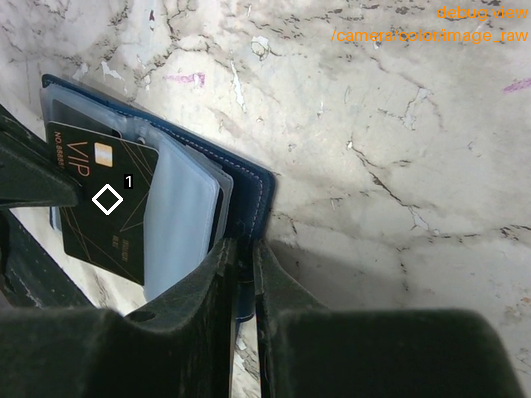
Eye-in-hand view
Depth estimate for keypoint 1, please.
18 centimetres
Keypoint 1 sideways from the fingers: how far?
left by 7 centimetres
